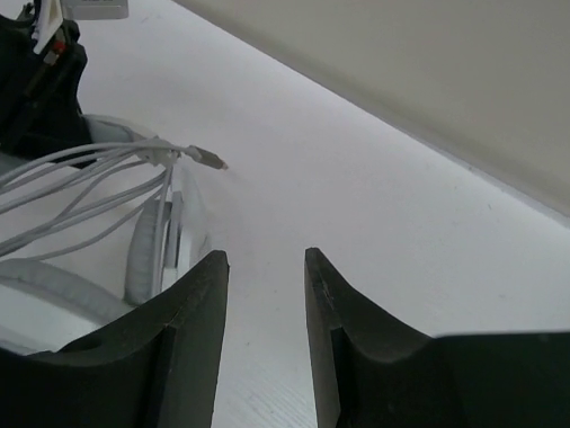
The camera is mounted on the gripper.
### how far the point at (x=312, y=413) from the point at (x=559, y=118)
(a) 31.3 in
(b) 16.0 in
b

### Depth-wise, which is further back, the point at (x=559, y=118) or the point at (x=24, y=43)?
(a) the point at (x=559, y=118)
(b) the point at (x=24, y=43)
a

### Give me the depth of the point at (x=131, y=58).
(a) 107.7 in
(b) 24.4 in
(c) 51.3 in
b

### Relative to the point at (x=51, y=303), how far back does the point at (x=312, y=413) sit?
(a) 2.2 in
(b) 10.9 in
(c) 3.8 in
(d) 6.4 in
d

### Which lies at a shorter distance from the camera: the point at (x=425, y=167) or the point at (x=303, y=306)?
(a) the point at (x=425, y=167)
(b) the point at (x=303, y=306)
b

